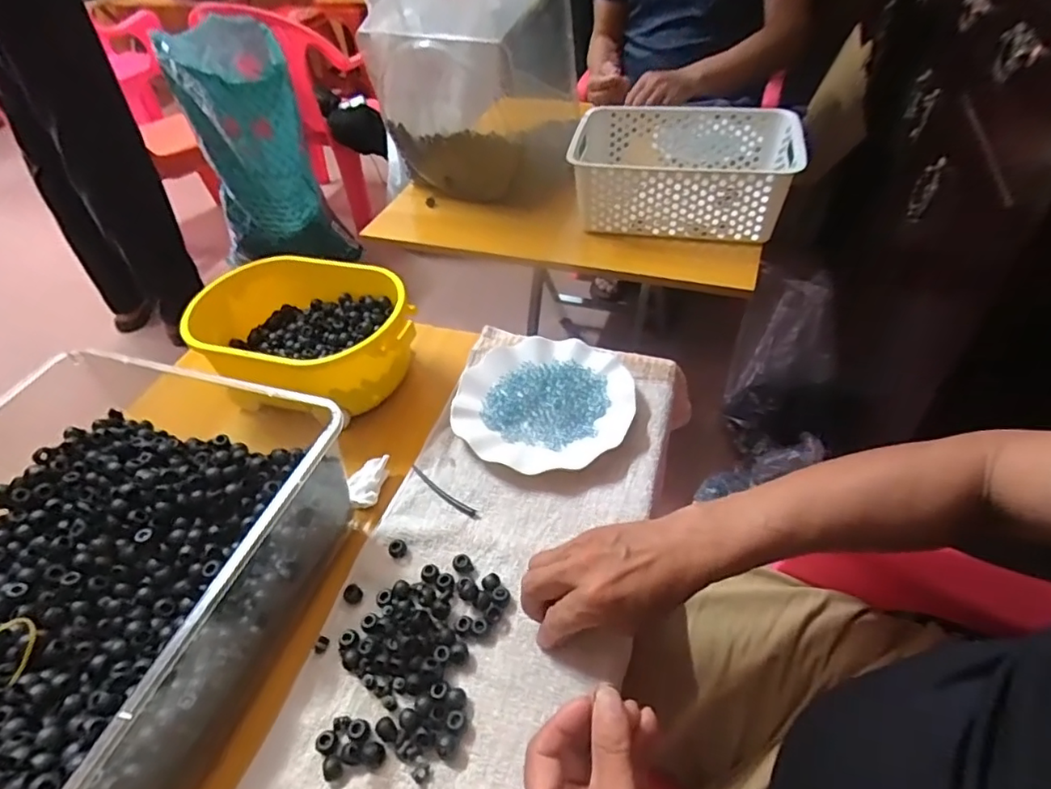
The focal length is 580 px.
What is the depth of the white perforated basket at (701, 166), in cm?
86.8
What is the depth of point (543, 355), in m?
0.611
